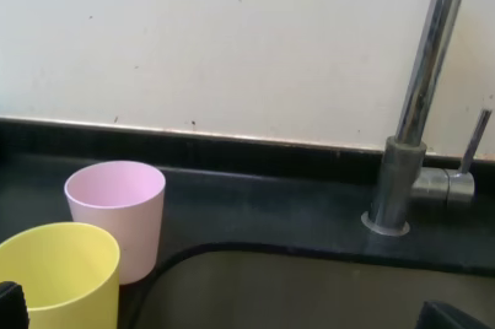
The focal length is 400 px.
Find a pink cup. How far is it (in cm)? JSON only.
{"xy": [114, 190], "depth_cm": 33.3}
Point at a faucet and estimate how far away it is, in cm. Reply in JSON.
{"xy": [409, 182], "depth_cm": 38.0}
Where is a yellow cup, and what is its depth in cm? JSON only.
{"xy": [57, 259], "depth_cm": 26.0}
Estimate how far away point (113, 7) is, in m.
0.447
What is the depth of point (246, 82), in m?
0.467
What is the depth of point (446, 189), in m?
0.384
